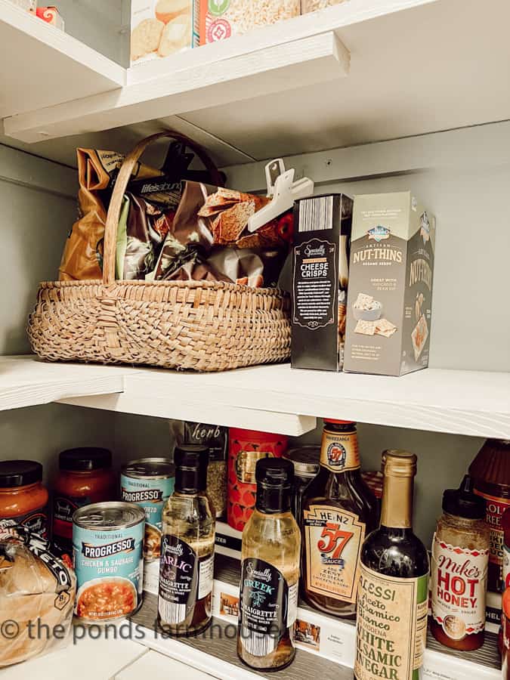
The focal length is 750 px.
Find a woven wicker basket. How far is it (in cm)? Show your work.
Position in the image: (157, 314)
Opposite edges: (37, 298), (289, 330)
Size in pixels = sqrt((289 - 37)^2 + (330 - 298)^2) = 254 px
Physical size: about 27.5 cm
Distance from the camera = focal length * physical size / size in pixels = 750 * 27.5 / 254 = 81.2 cm
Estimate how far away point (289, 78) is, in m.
0.71
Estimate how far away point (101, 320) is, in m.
0.82
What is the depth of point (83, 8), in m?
1.01
